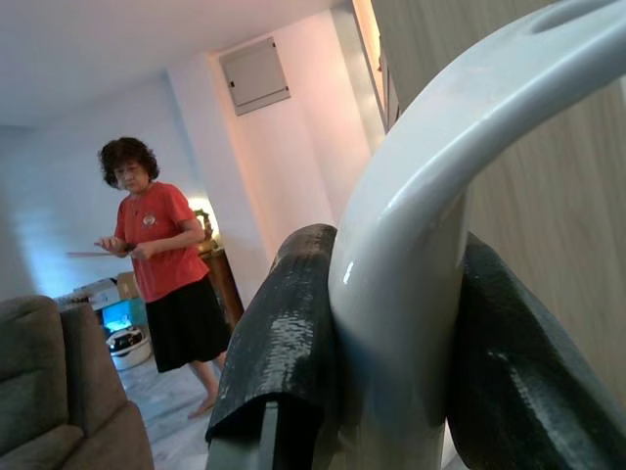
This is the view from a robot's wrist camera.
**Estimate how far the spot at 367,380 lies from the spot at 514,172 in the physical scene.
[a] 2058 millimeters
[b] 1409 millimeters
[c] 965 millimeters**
c

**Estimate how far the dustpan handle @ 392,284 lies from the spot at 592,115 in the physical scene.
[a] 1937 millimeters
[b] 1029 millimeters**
b

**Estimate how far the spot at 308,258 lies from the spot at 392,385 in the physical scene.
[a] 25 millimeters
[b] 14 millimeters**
a

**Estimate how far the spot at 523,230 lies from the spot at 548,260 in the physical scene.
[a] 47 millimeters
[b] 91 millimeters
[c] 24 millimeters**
b

